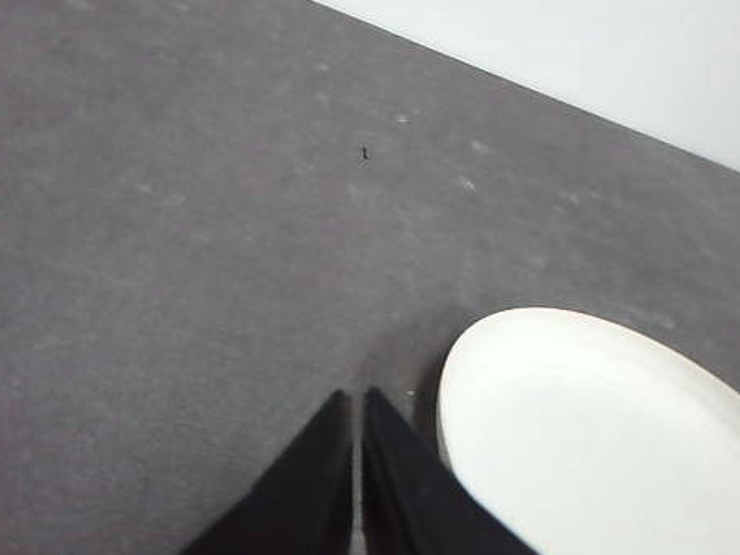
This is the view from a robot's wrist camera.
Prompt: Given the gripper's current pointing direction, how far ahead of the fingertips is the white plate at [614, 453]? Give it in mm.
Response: About 173 millimetres along the axis.

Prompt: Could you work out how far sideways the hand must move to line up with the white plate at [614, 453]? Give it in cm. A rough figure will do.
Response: 11 centimetres to the right, approximately.

